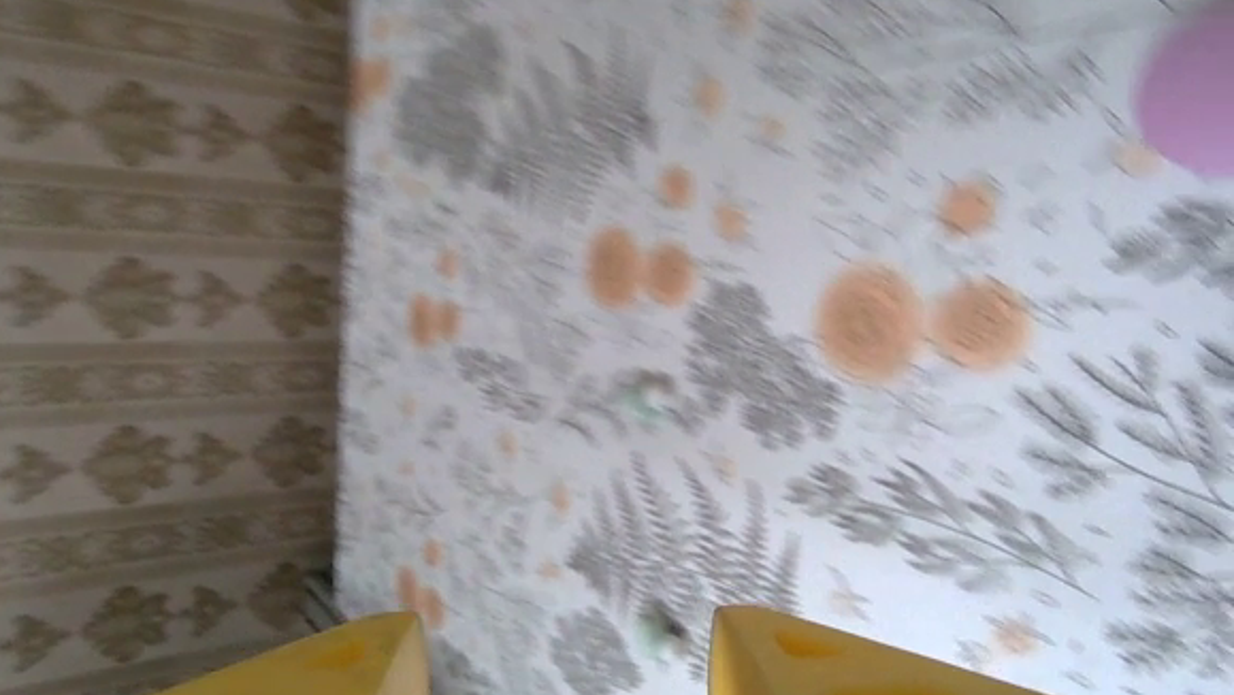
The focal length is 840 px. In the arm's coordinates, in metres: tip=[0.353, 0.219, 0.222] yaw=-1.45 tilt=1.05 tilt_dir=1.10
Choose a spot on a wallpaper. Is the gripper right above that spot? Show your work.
Wallpaper: pixel (781, 278)
Going straight down, the gripper lands at: (1228, 487)
Gap right in the picture ≈ -0.142 m
Gap up in the picture ≈ 0.071 m
Picture right, in the arm's axes = (cos(yaw), sin(yaw)) = (cos(-1.45), sin(-1.45)) = (0.121, -0.993)
Picture up, in the arm's axes = (-sin(yaw), cos(yaw)) = (0.993, 0.121)
Move = gap right × picture right + gap up × picture up = -0.142 × (0.121, -0.993) + 0.071 × (0.993, 0.121) = (0.053, 0.150) m
Target = tip + move = (0.353, 0.219) + (0.053, 0.150) = (0.406, 0.369) m
Length of the move = √(0.053² + 0.150²) = 0.159 m
Lined up (within 0.02 m)? 0.159 ≥ 0.02, so no
